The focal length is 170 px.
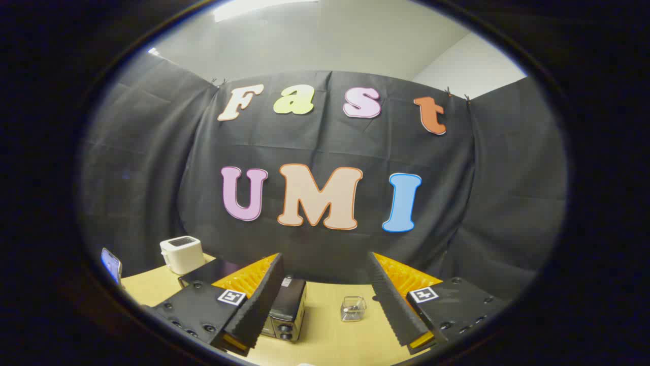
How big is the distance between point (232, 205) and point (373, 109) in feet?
3.022

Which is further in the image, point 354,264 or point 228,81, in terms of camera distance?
point 228,81

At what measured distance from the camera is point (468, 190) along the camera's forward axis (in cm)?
67.5

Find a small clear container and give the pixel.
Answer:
(352, 308)

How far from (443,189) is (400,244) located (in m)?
0.380

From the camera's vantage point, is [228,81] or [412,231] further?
[228,81]

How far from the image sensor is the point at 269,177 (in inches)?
29.54

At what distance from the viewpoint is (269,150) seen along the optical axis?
2.481ft

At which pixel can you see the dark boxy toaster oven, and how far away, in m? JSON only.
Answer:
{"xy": [287, 310], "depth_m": 0.288}

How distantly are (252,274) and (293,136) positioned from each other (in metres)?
0.752

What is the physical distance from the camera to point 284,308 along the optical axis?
0.296 meters

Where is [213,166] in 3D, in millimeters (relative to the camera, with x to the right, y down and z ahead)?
(-678, -157, 799)

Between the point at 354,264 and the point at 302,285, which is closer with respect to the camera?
the point at 302,285

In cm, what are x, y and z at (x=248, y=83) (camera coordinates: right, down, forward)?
(-55.9, -83.9, 81.5)

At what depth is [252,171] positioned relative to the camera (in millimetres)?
761

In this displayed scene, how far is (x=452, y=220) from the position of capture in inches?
27.32

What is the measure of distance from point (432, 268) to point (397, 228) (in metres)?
0.436

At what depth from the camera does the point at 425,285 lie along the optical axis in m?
0.074

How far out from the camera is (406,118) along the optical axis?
27.53 inches
